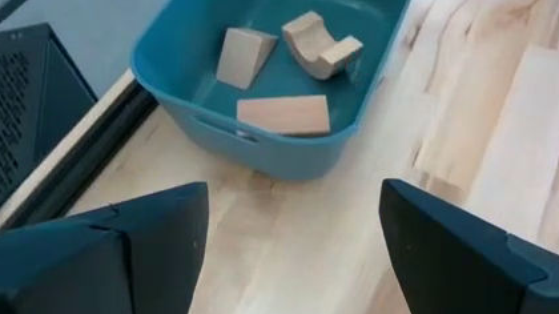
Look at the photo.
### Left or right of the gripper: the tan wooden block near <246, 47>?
left

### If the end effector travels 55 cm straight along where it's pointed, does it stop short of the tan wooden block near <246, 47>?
No

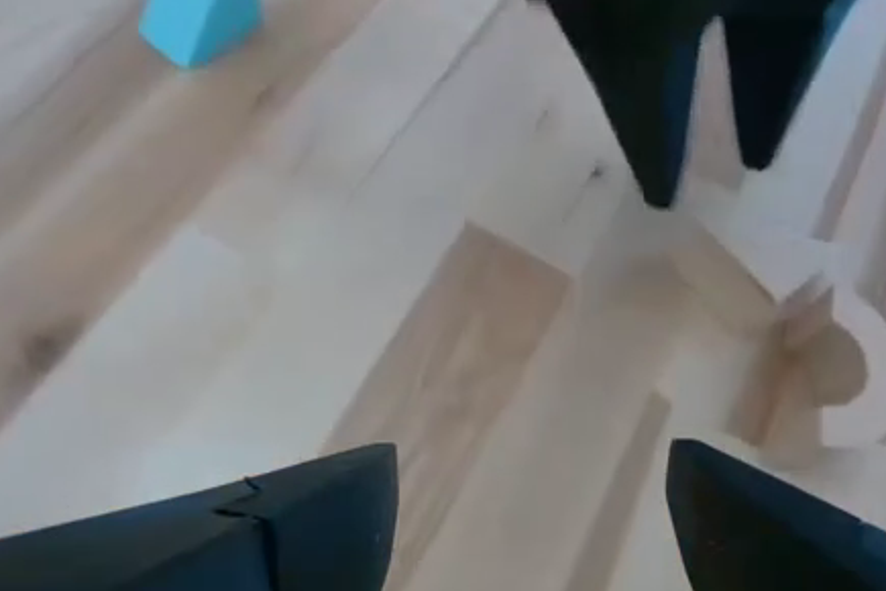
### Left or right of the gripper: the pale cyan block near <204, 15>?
left

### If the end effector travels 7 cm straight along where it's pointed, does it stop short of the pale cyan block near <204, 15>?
Yes

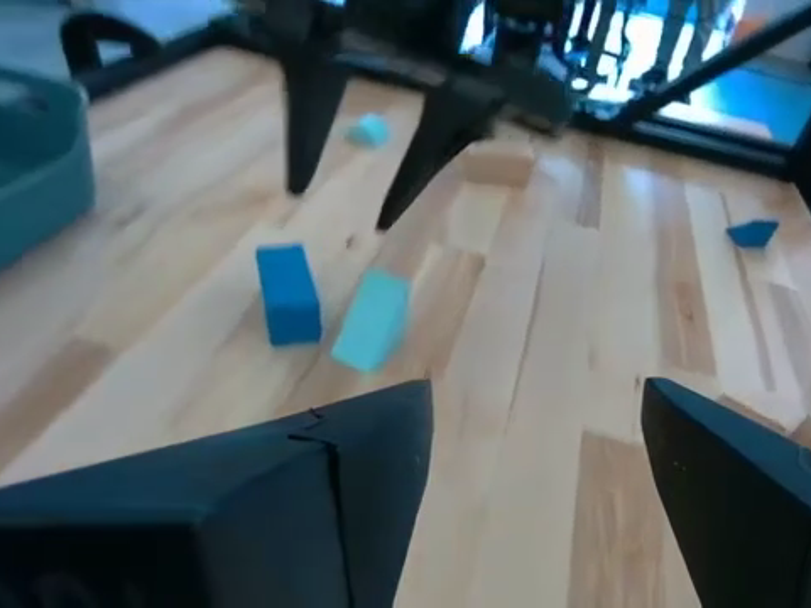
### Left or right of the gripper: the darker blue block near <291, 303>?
left

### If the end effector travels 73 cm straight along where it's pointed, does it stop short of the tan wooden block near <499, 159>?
No

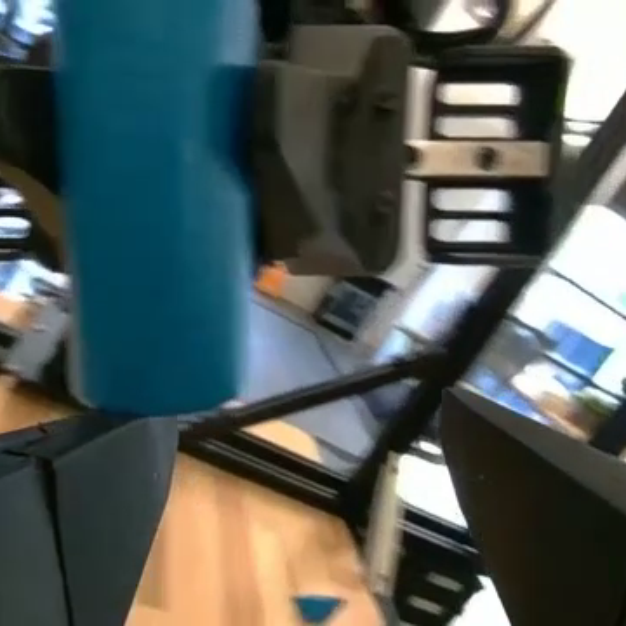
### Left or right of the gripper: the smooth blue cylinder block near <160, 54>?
left

